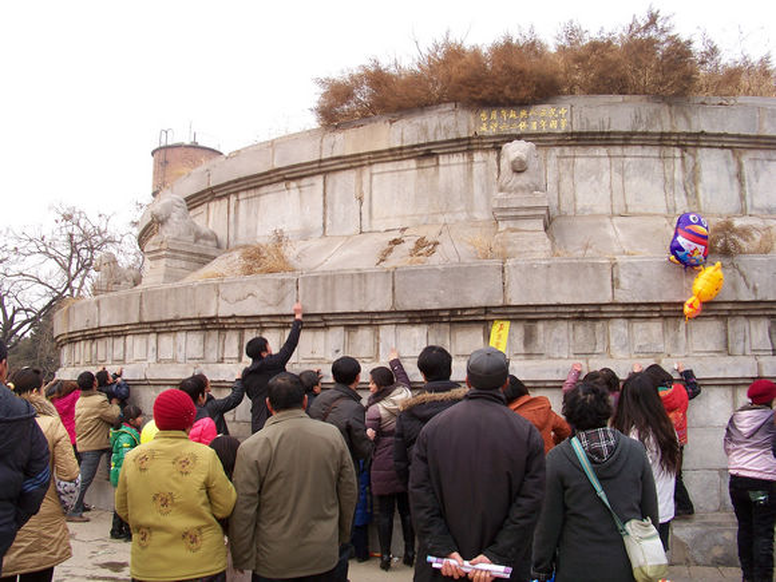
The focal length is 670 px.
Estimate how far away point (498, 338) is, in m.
6.742
